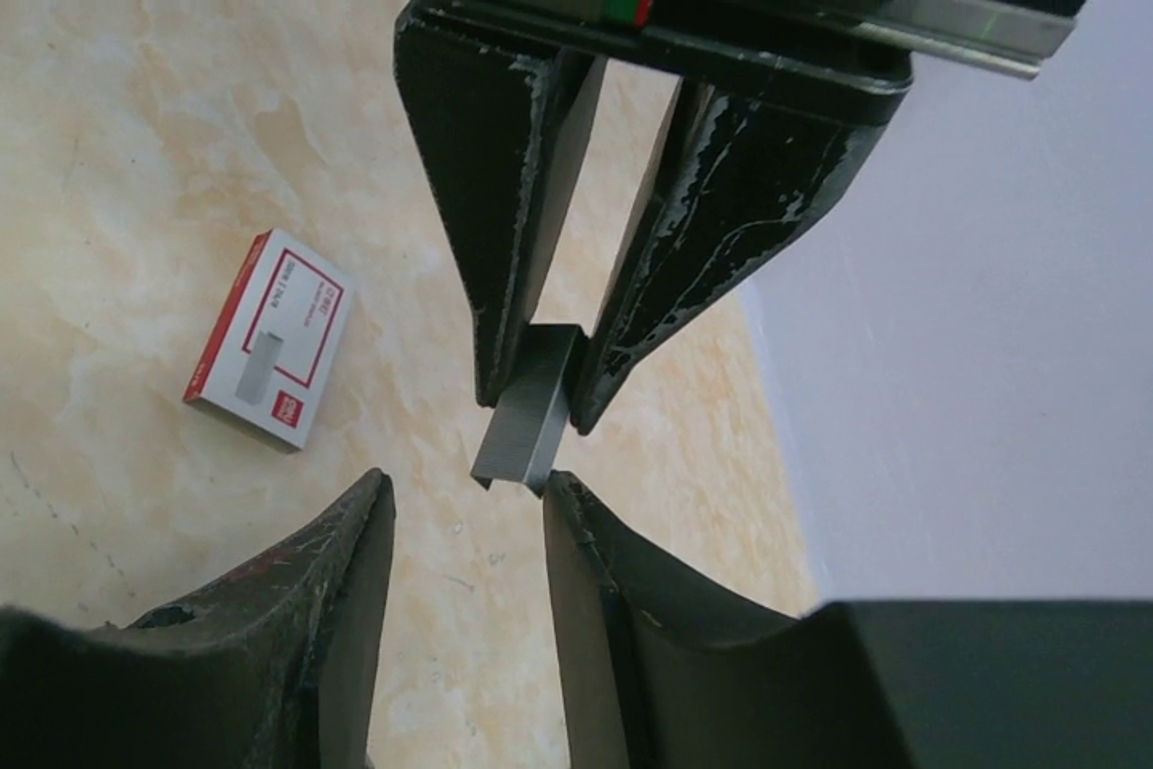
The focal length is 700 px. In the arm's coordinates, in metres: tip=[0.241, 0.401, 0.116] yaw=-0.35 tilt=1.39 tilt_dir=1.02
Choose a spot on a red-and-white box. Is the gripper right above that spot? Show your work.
Red-and-white box: at (261, 372)
Where the gripper would land: (224, 549)
Offset right in the picture ≈ -0.005 m (measured in the arm's xy plane; from this camera angle, the point appears right of the landing spot)
Offset up in the picture ≈ 0.054 m
Picture right, in the arm's axes = (cos(yaw), sin(yaw)) = (cos(-0.35), sin(-0.35)) = (0.939, -0.343)
Picture up, in the arm's axes = (-sin(yaw), cos(yaw)) = (0.343, 0.939)
Move = offset right * picture right + offset up * picture up = -0.005 * (0.939, -0.343) + 0.054 * (0.343, 0.939) = (0.014, 0.052) m
Target = tip + move = (0.241, 0.401) + (0.014, 0.052) = (0.255, 0.453) m
Length of the move = sqrt(0.014^2 + 0.052^2) = 0.054 m
Lined up (within 0.02 m)? 0.054 >= 0.02, so no
